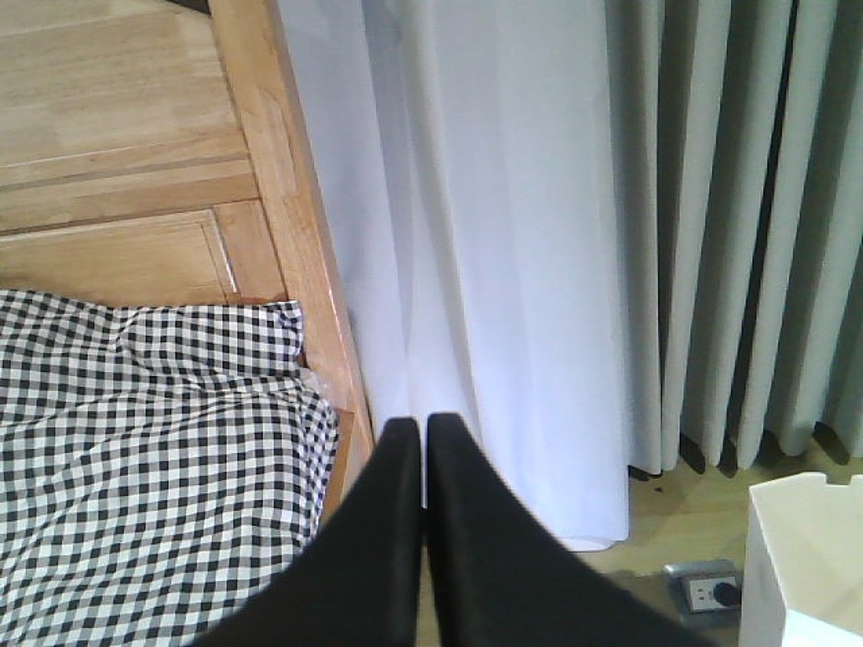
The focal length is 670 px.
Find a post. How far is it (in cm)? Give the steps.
Position in the image: (291, 202)
Edge pixels: (277, 256), (329, 244)
Span in the image = sqrt((329 - 277)^2 + (256 - 244)^2) = 53 px
True span ≈ 7.1 cm
Distance = focal length * true span / span in the image = 670 * 7.1 / 53 = 89.8 cm
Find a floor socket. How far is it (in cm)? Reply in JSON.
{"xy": [701, 589], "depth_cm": 109.8}
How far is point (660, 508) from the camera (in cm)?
127.5
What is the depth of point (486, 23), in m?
0.854
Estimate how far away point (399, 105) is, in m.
0.918
